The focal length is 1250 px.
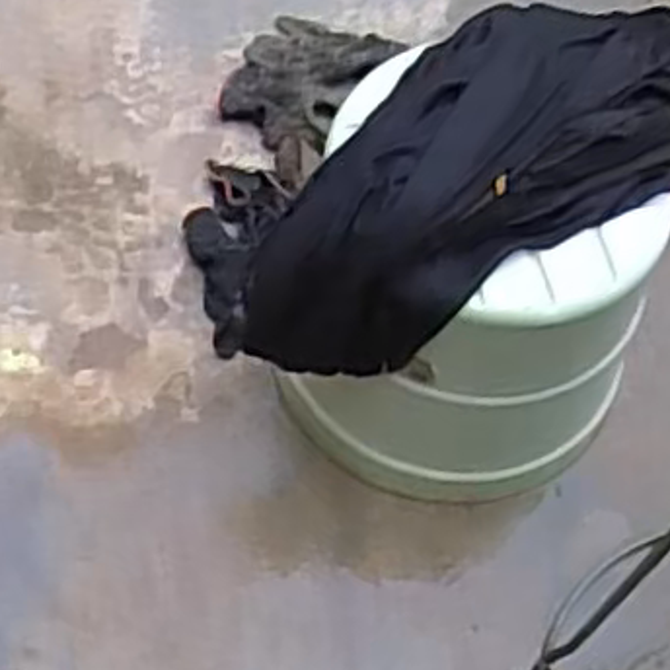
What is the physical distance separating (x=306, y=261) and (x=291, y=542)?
0.939 feet

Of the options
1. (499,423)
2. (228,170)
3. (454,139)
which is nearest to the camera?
(454,139)

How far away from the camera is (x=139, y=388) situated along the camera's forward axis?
1078 millimetres

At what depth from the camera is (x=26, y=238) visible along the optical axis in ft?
3.750

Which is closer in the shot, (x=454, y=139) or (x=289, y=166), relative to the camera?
(x=454, y=139)

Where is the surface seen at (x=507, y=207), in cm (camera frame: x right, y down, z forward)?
(11.5, -8.5, 85.9)

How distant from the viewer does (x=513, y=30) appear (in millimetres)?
943

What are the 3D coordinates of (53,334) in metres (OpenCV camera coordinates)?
(-0.248, -0.001, 1.091)

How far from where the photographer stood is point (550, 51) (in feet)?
3.028

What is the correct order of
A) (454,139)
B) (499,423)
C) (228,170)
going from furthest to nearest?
1. (228,170)
2. (499,423)
3. (454,139)

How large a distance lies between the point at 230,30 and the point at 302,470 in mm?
493

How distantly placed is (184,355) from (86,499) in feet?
0.522

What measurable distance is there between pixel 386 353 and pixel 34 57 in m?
0.566

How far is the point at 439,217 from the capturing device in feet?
2.762

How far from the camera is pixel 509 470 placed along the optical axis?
1015 millimetres

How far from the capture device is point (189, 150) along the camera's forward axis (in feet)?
3.975

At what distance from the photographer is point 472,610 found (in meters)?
1.010

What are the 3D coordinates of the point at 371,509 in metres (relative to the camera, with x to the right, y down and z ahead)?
(0.030, 0.146, 1.039)

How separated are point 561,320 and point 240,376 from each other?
0.324 metres

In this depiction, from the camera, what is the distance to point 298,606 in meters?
1.004

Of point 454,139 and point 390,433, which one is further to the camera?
point 390,433

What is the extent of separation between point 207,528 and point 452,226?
1.127 ft
